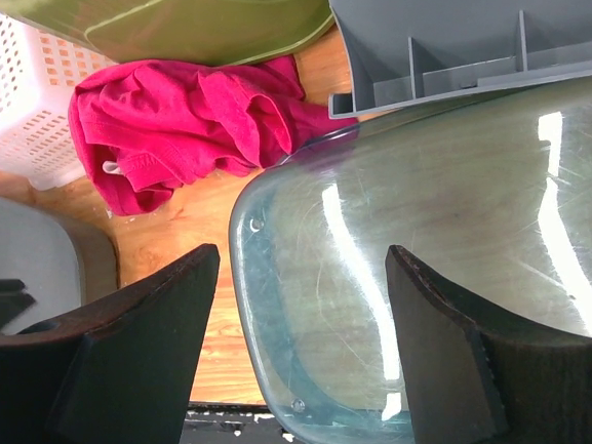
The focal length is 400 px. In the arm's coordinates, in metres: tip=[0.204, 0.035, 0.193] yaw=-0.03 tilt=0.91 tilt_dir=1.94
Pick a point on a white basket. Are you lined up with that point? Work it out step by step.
White basket: pixel (39, 66)
Where the gripper would land, going straight down: (415, 217)
Offset right in the picture ≈ -0.327 m
Offset up in the picture ≈ 0.133 m
Picture right, in the arm's axes = (cos(yaw), sin(yaw)) = (cos(-0.03), sin(-0.03)) = (1.000, -0.030)
Picture up, in the arm's axes = (-sin(yaw), cos(yaw)) = (0.030, 1.000)
Move = offset right · picture right + offset up · picture up = -0.327 · (1.000, -0.030) + 0.133 · (0.030, 1.000) = (-0.323, 0.143) m
Target = tip + move = (0.204, 0.035) + (-0.323, 0.143) = (-0.119, 0.178) m
Length of the move = √((-0.323)² + 0.143²) = 0.353 m
Lined up (within 0.02 m)? 0.353 ≥ 0.02, so no
